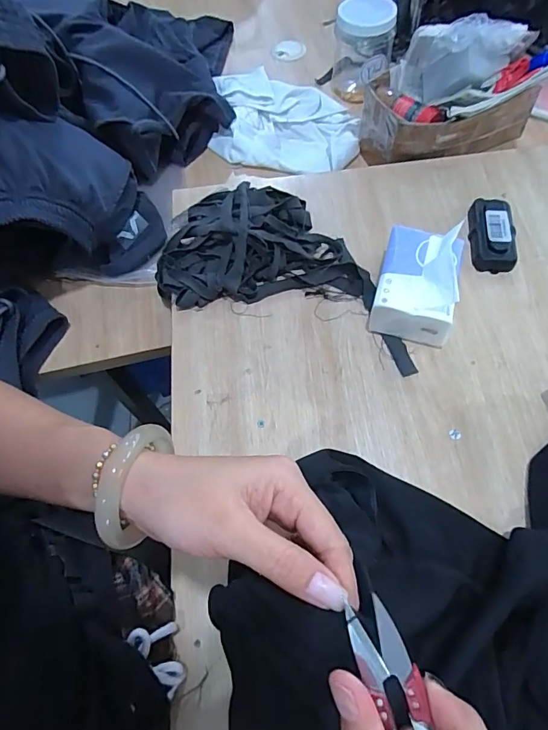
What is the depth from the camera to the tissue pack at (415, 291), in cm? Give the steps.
Edge pixels: (463, 220), (432, 346)
True size across the view: about 14.9 cm
Size in pixels = sqrt((463 - 432)^2 + (346 - 220)^2) = 130 px
Focal length: about 450 px
Distance from the camera = focal length * true size / size in pixels = 450 * 14.9 / 130 = 51.6 cm
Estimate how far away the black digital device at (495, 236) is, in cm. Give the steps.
Edge pixels: (489, 199), (494, 274)
True size across the view: about 9.5 cm
Size in pixels = sqrt((494 - 489)^2 + (274 - 199)^2) = 75 px
Distance from the camera = focal length * true size / size in pixels = 450 * 9.5 / 75 = 57.0 cm
